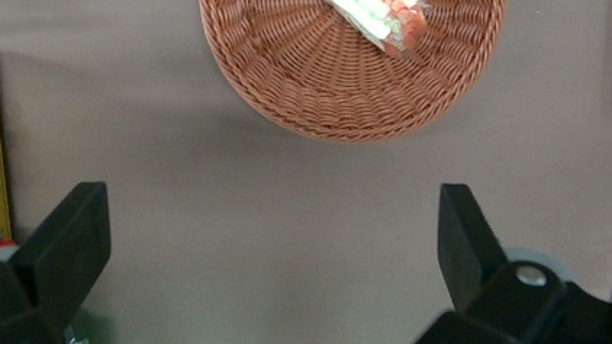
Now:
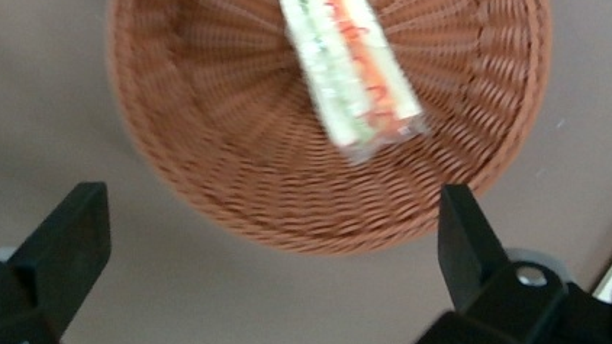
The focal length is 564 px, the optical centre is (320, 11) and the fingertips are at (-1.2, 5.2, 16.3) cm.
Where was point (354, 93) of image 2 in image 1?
[377, 6]
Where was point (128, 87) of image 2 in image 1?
[242, 81]
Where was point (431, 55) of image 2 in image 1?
out of view
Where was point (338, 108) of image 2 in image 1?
[371, 17]
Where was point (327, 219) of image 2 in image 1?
[409, 106]
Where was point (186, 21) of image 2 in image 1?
[256, 25]
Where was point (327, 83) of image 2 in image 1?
[358, 10]
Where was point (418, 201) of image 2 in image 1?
[461, 64]
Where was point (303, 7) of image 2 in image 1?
out of view
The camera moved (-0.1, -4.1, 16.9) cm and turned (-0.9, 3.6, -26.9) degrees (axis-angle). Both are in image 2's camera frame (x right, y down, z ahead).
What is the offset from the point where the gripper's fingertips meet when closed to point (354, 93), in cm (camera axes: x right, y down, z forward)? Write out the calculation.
Match in image 1: (377, 6)
Lens distortion: small
Corrected for the turn = (377, 6) rotated by (0.9, -3.6, 26.9) degrees = (341, 16)
Parallax in y = 16 - 93 = -77 px
Pixels from centre = 16 - 11 = 5 px
Depth = (focal length * move down - pixels from centre * move ahead) / parallax = (564 * (-4.1) - 5 * 16.9) / (-77) = (-2312.4 - 84.5) / (-77) = -2396.9 / (-77) = 31.1 cm
Right of the camera = (x - centre x) * depth / focal length = (354 - 320) * 31.1 / 564 = 1.9 cm
Down from the camera = (y - centre y) * depth / focal length = (93 - 11) * 31.1 / 564 = 4.5 cm
Offset = (right, down, depth) - fingertips = (1.9, 4.5, 31.1) - (-1.2, 5.2, 16.3) = (3.1, -0.7, 14.8) cm
If I closed now, would that point be between the fingertips? no
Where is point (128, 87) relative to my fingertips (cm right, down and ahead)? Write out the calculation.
Match in image 1: (242, 81)
Lens distortion: small
Corrected for the turn = (242, 81) rotated by (0.9, -3.6, 26.9) degrees = (185, 22)
Parallax in y = 22 - 87 = -65 px
Pixels from centre = 22 - 11 = 11 px
Depth = (focal length * move down - pixels from centre * move ahead) / parallax = (564 * (-4.1) - 11 * 16.9) / (-65) = (-2312.4 - 185.9) / (-65) = -2498.3 / (-65) = 38.4 cm
Right of the camera = (x - centre x) * depth / focal length = (128 - 320) * 38.4 / 564 = -13.1 cm
Down from the camera = (y - centre y) * depth / focal length = (87 - 11) * 38.4 / 564 = 5.2 cm
Offset = (right, down, depth) - fingertips = (-13.1, 5.2, 38.4) - (-1.2, 5.2, 16.3) = (-11.9, 0.0, 22.1) cm
If I closed now, would that point be between the fingertips? no
